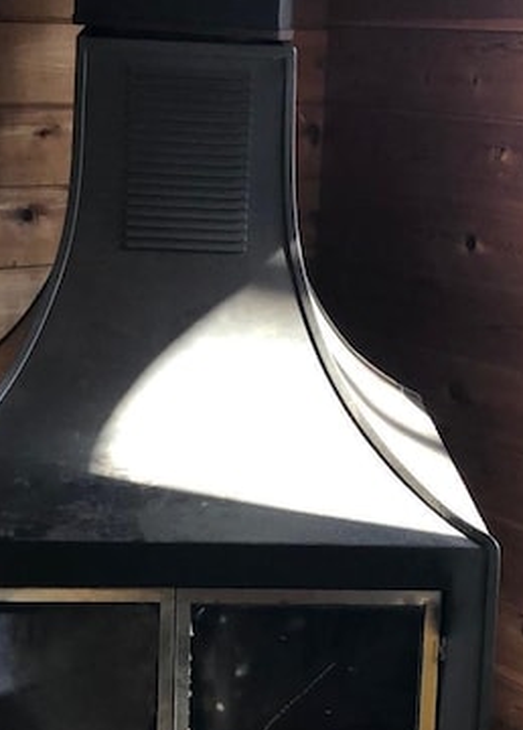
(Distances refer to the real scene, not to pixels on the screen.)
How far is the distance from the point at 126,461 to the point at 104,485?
48 millimetres

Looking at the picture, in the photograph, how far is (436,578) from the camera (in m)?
1.66

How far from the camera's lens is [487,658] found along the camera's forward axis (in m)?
1.70

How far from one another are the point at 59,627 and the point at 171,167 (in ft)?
1.87

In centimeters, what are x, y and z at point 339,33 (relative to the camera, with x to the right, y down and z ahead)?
(13, -55, 255)

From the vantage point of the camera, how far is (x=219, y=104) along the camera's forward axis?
1855mm

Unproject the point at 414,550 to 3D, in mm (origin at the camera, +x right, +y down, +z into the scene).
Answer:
(163, 199, 1647)

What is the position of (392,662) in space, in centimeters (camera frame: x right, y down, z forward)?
(14, 33, 171)

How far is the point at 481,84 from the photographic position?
2300mm

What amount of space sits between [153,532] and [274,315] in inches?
13.9

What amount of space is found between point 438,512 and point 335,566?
147mm

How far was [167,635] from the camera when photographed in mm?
1657

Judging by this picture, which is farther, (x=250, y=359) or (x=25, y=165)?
(x=25, y=165)

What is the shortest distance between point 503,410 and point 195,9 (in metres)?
0.83

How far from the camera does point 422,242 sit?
2.44 m

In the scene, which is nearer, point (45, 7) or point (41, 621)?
point (41, 621)

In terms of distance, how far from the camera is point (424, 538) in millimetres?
1655

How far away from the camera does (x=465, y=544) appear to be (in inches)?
65.3

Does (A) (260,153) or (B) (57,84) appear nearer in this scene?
(A) (260,153)

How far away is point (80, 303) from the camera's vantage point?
1.81m

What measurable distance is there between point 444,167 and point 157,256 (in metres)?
0.70
